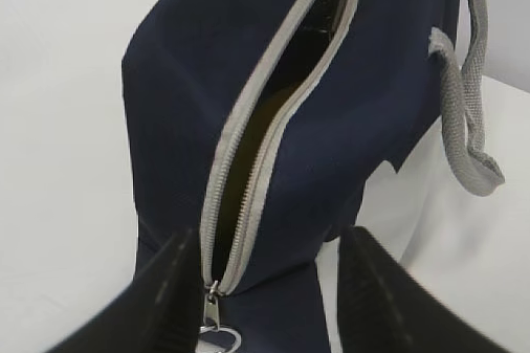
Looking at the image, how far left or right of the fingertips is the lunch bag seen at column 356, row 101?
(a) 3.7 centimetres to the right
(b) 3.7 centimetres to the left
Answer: a
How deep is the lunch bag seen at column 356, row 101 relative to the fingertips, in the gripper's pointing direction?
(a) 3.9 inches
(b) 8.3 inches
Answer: a
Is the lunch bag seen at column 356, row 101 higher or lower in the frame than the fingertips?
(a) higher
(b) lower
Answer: a
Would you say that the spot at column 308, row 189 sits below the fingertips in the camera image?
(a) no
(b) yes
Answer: a
